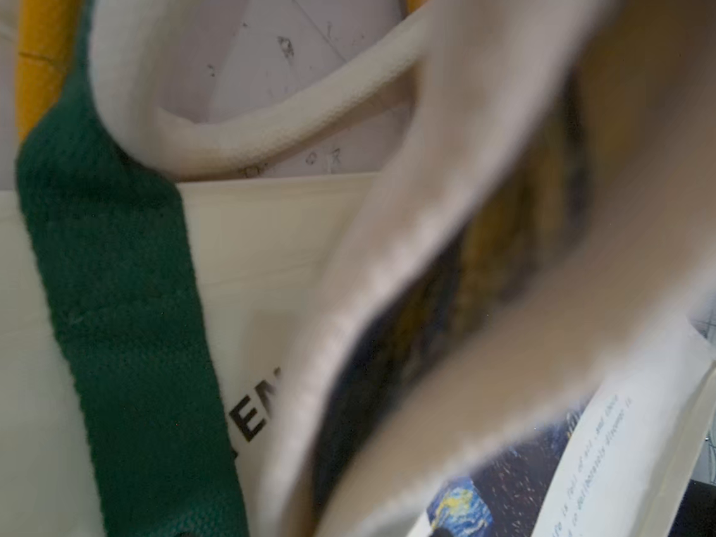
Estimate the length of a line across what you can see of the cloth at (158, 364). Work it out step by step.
Real size ≈ 3.4 cm
Edge pixels: (76, 386), (208, 352)
Size in the image = √((208 − 76)² + (386 − 352)²) = 136 px
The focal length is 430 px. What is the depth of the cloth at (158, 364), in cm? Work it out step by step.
Distance from the camera = focal length × real size ÷ size in the image = 430 × 3.4 ÷ 136 = 10.8 cm
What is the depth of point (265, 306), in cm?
14.0
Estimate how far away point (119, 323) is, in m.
0.108
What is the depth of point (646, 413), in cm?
30.0
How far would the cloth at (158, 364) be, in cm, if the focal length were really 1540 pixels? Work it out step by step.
Distance from the camera = focal length × real size ÷ size in the image = 1540 × 3.4 ÷ 136 = 38.5 cm
